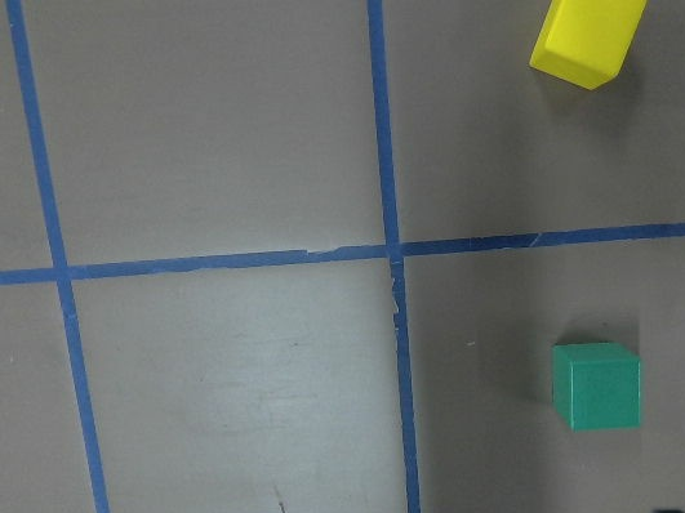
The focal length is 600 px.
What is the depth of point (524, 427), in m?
0.464
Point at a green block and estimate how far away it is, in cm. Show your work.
Pixel: (597, 377)
Edges: (553, 387), (640, 385)
Span in the image = sqrt((640 - 553)**2 + (387 - 385)**2) = 87 px
True span ~ 6.2 cm
Depth = focal length * true span / span in the image = 600 * 6.2 / 87 = 42.8 cm
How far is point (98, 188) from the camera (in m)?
0.421
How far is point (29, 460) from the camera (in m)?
0.456
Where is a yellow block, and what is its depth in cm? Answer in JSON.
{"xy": [586, 35], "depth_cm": 36.6}
